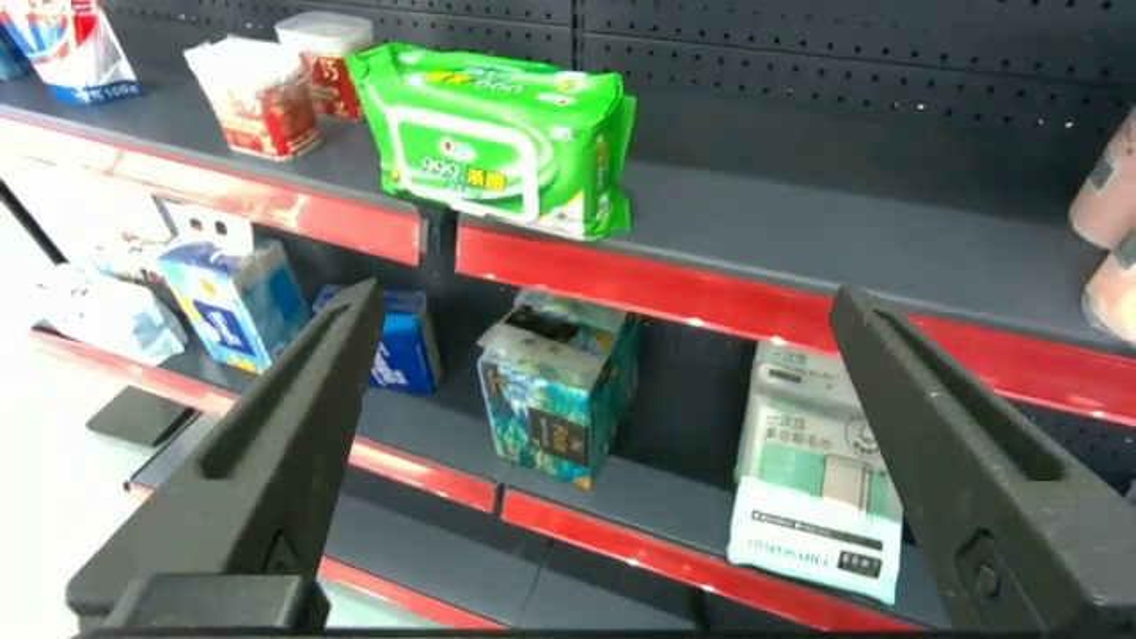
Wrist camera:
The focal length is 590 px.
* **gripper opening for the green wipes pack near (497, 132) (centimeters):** 11.2
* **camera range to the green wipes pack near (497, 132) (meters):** 0.379
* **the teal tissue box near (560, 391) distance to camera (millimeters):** 607
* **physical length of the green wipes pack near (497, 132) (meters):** 0.187
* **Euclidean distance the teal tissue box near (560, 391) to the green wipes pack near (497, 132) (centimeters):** 30.0
